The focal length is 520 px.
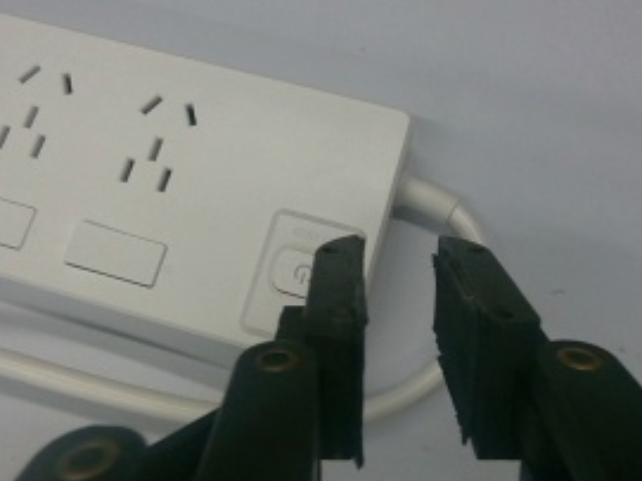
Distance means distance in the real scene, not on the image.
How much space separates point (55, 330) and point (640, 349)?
0.647ft

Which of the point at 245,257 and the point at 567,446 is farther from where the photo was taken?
the point at 245,257

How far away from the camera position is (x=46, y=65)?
0.585 ft

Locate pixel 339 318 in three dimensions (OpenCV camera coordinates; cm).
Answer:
(0.3, 1.3, 8.4)

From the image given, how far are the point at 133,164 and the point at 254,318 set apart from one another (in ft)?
0.21

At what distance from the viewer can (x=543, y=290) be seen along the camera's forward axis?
16.9 centimetres

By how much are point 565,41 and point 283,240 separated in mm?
133

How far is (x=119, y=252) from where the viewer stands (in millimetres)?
160

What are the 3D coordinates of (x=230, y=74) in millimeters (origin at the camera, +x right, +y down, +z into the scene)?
(-29, -54, 171)

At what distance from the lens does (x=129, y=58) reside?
6.92 inches

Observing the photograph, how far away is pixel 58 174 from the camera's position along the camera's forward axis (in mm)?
168

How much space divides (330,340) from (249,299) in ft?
0.25

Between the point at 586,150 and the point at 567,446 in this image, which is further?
the point at 586,150

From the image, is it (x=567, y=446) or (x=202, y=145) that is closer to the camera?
(x=567, y=446)

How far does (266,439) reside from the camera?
6.1 centimetres

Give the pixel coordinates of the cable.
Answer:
[31, 375]

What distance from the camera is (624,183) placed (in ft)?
0.57

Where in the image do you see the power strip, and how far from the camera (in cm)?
(91, 167), 16.7 cm

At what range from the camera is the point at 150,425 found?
170 mm
